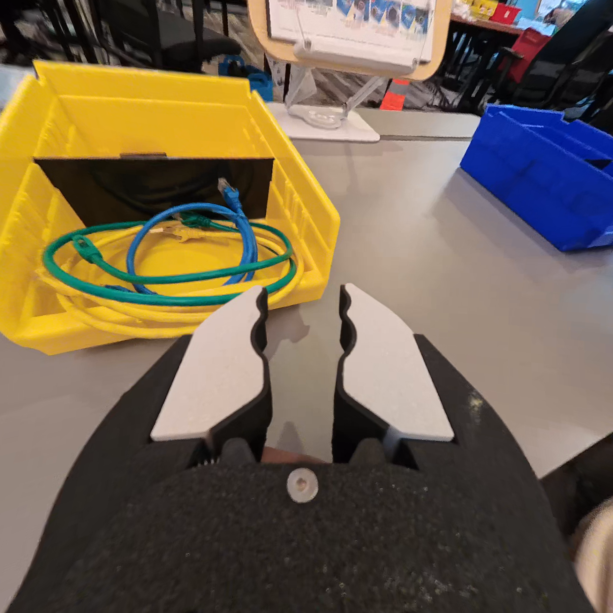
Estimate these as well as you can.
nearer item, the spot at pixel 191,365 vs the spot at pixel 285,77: the spot at pixel 191,365
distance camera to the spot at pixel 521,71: 2.2 meters
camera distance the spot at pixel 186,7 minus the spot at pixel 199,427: 3.5 meters
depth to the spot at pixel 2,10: 1.6 meters
